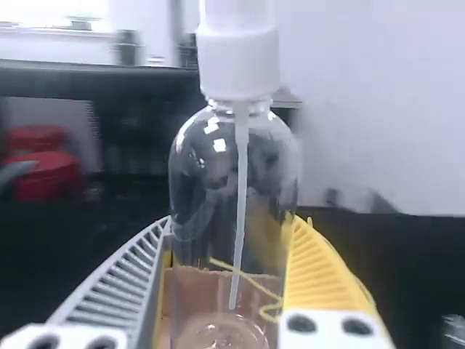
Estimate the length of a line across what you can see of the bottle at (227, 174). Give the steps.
Physical size ≈ 4.1 cm
Opposite edges: (168, 174), (298, 174)
Size in the image = 298 - 168 = 130 px
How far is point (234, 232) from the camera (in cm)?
9.8
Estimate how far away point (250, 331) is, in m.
0.11
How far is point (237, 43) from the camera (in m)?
0.08
